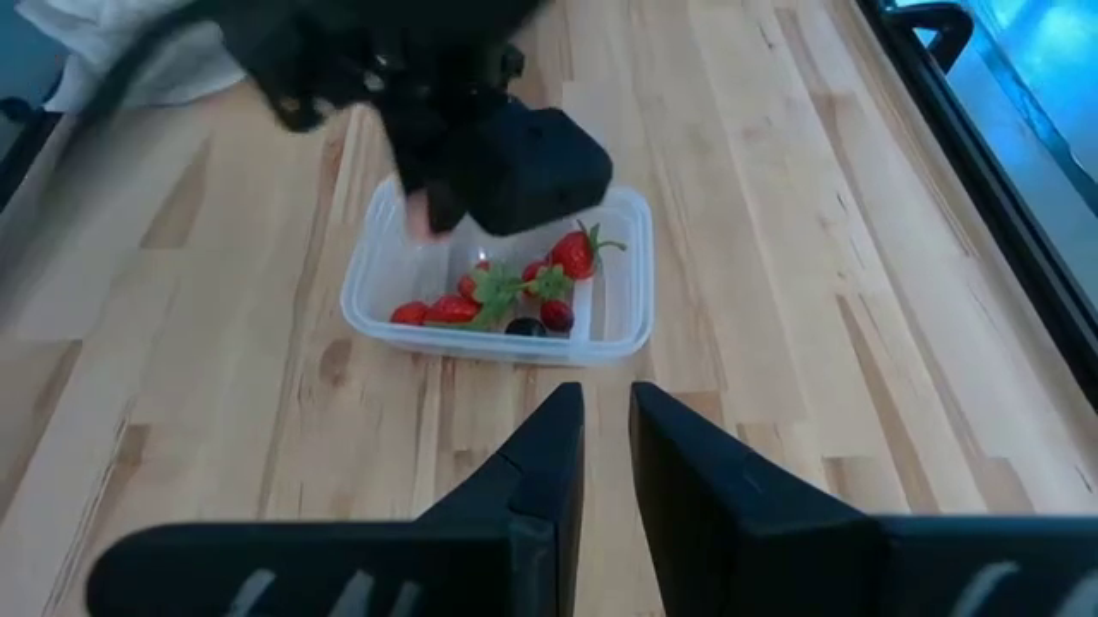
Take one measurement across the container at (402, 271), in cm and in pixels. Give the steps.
Physical size ≈ 18.2 cm
Opposite edges: (350, 265), (651, 278)
Apparent size = √((651 − 350)² + (278 − 265)²) = 301 px
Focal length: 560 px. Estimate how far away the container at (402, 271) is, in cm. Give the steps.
Distance from the camera = focal length × physical size / apparent size = 560 × 18.2 / 301 = 33.9 cm
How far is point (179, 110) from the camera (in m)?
0.446
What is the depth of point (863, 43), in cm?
54.0
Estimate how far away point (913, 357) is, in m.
0.359
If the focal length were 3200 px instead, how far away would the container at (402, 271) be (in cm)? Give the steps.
Distance from the camera = focal length × physical size / apparent size = 3200 × 18.2 / 301 = 193.5 cm
